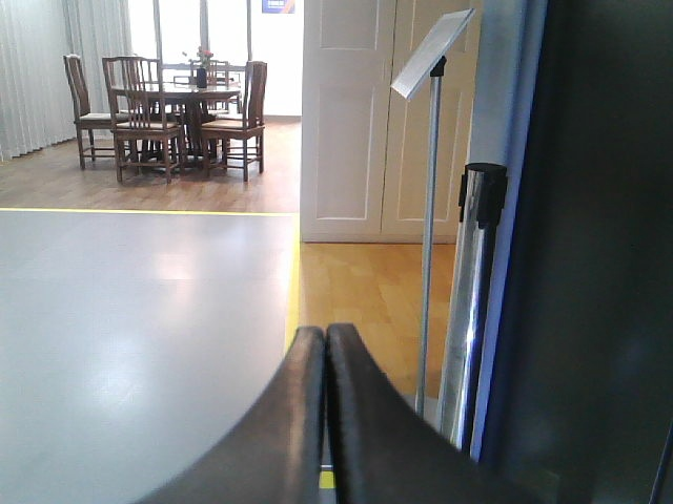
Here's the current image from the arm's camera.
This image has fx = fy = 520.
Tell me the distance between the camera and the sign stand seen at (430,210). Measure in cm.
Around 113.9 centimetres.
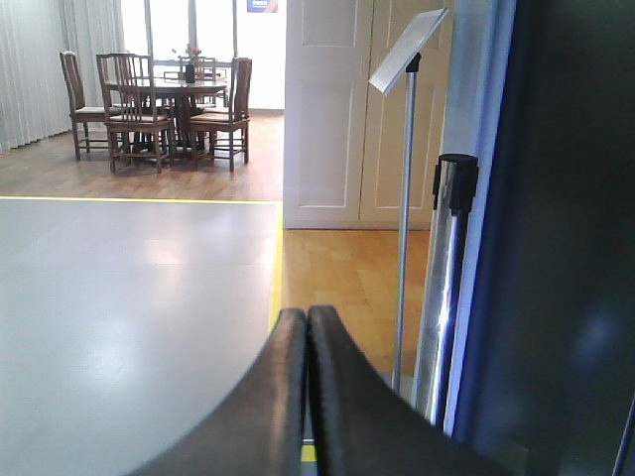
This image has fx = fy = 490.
Tell me the distance between the camera and the sign stand seen at (405,198). Measure in cm.
Around 115.8 centimetres.
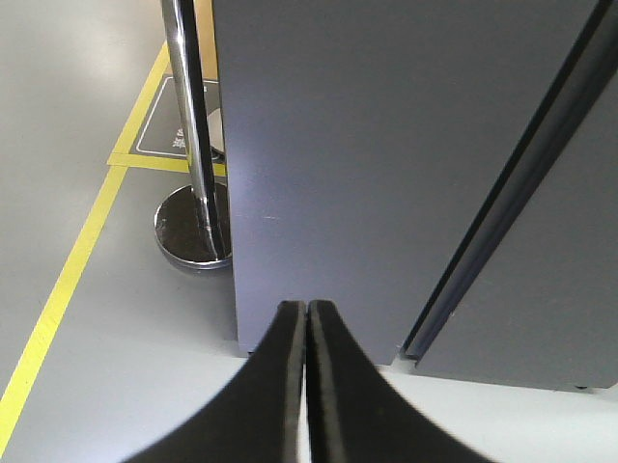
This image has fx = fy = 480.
Tell me the distance between the camera and the door seen at (367,145). Measure in cm.
Around 61.1 centimetres.
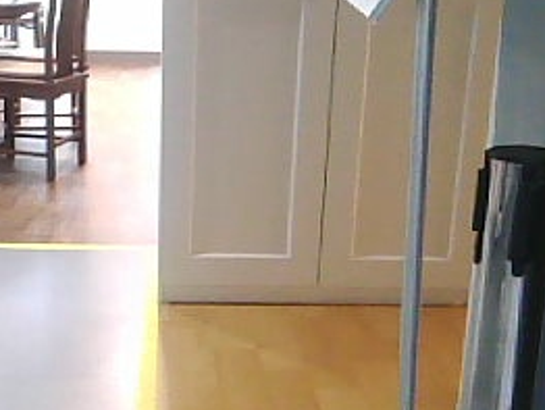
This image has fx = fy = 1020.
Tell me the distance between the camera and the spot at (240,50). Measure in cm.
Around 263.2 centimetres.
